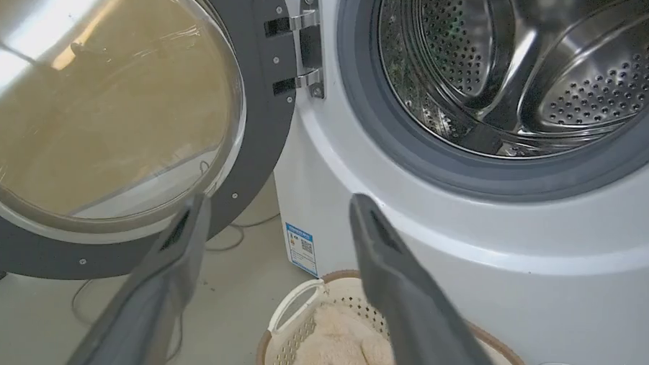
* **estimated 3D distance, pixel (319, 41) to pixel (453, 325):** 44.5 cm
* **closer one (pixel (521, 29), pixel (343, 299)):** pixel (343, 299)
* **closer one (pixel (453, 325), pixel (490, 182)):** pixel (453, 325)
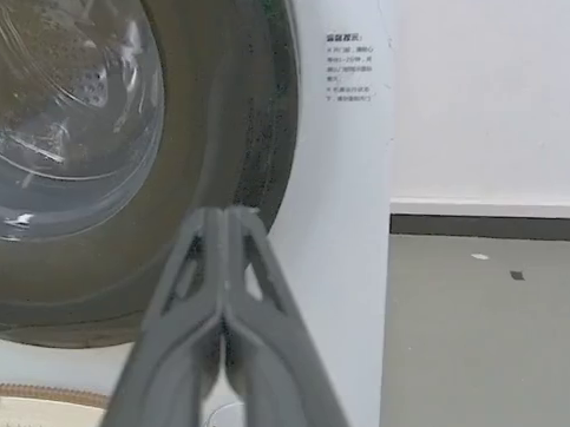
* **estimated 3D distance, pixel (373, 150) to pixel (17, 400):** 44.1 cm
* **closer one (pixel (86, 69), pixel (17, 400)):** pixel (86, 69)
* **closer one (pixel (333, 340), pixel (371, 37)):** pixel (371, 37)
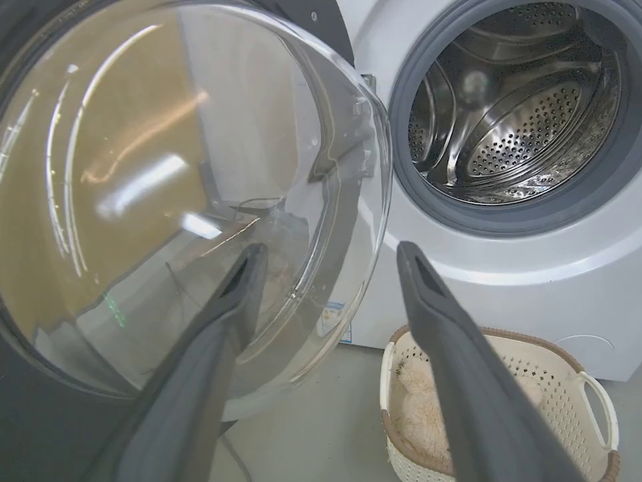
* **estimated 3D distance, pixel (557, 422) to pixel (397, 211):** 41.2 cm
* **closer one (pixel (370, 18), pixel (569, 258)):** pixel (370, 18)
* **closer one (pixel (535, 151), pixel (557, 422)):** pixel (557, 422)
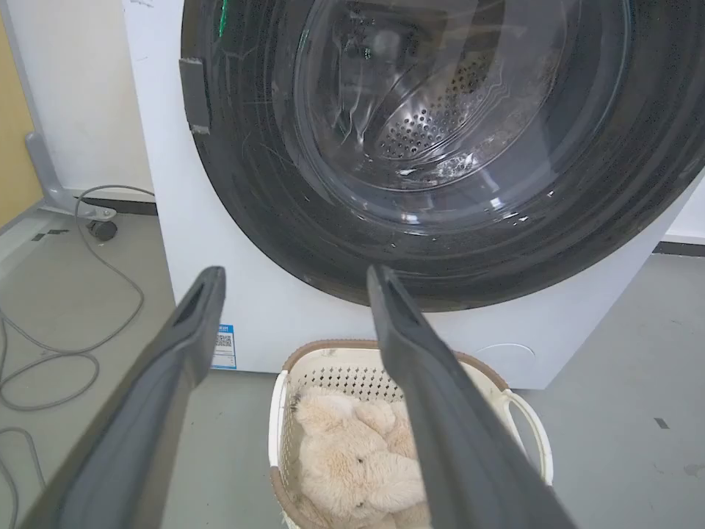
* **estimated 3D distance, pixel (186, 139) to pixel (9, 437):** 53.3 cm
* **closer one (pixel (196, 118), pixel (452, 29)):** pixel (196, 118)
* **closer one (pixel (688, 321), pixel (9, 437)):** pixel (9, 437)
